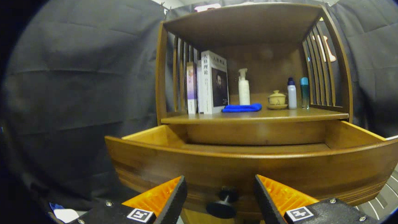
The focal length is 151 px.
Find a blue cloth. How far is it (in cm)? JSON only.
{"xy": [241, 107], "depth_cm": 54.2}
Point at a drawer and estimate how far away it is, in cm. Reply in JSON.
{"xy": [251, 164], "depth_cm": 16.5}
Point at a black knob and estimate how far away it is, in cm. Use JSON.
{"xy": [221, 205], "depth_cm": 16.3}
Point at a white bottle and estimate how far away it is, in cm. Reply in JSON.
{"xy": [243, 88], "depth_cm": 58.0}
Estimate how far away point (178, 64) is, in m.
0.534
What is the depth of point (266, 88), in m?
0.651
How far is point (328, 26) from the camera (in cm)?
25.0
